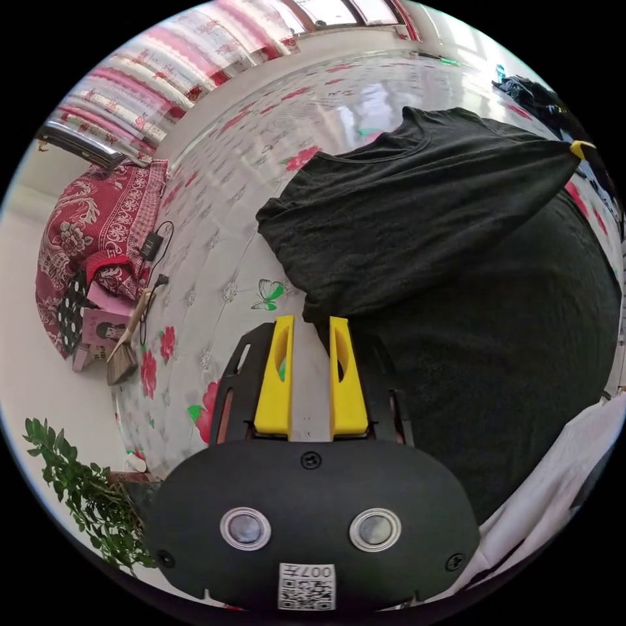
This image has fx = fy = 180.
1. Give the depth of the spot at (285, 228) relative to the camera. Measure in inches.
Close to 9.5 in.
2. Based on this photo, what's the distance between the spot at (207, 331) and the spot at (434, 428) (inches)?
The distance is about 13.3 in.
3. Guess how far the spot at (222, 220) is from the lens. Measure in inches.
Depth: 12.9 in.
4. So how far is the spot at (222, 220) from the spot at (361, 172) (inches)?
Best guess: 11.4 in.
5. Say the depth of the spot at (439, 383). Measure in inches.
5.6 in, roughly.
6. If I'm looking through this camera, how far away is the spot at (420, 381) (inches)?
5.9 in from the camera.
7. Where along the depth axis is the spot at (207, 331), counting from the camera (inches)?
10.8 in, roughly.
